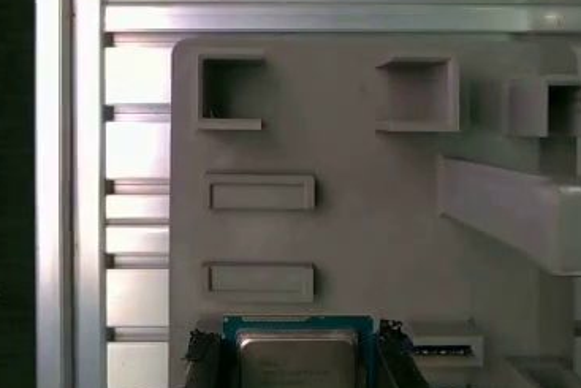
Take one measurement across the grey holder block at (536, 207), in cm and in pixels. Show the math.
Real size ≈ 2.8 cm
Edges: (528, 257), (542, 176)
Size in the image = √((542 − 528)² + (257 − 176)²) = 82 px
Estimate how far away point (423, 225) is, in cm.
33.4
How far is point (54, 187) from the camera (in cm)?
33.5
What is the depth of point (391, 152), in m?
0.333
